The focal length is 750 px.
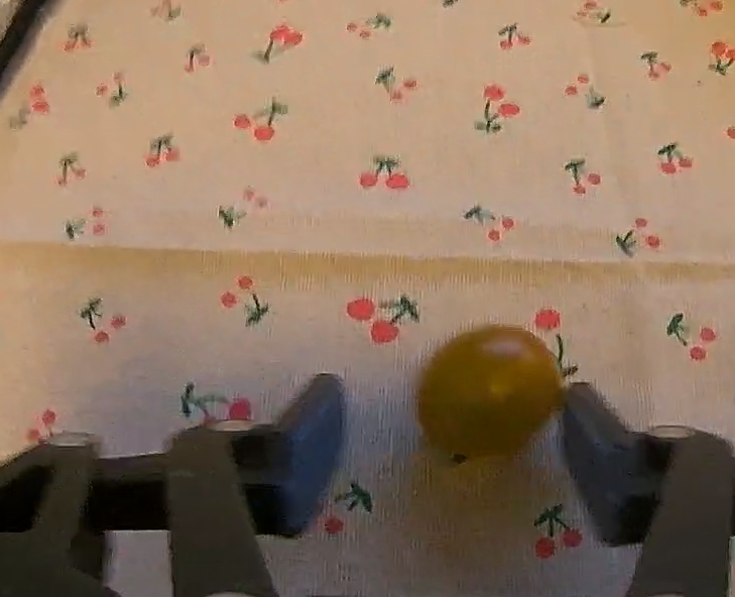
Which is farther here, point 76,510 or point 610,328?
point 610,328

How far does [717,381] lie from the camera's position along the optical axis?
0.565ft

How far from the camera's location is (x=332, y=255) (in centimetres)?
19.6

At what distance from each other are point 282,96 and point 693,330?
138mm

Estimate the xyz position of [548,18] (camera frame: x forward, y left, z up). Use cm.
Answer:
(23.7, -6.0, 9.4)

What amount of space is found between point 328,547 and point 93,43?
0.19m

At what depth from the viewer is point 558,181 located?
0.20 m

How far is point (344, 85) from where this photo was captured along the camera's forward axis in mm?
226

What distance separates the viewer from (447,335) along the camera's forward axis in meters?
0.18

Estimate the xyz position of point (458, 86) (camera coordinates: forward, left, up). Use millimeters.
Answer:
(224, -27, 65)

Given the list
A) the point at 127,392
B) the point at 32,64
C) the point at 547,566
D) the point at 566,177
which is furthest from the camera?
the point at 32,64

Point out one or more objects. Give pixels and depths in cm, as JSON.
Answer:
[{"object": "cherry-print cloth", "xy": [373, 55], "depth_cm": 23.2}, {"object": "olive-yellow tomato", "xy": [490, 388], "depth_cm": 15.3}]

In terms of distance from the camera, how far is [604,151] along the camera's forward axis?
0.21 m

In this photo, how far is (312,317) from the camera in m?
0.19

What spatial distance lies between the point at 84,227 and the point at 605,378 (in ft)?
0.48

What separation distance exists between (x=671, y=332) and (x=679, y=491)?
4.21 inches

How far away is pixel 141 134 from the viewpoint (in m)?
0.22
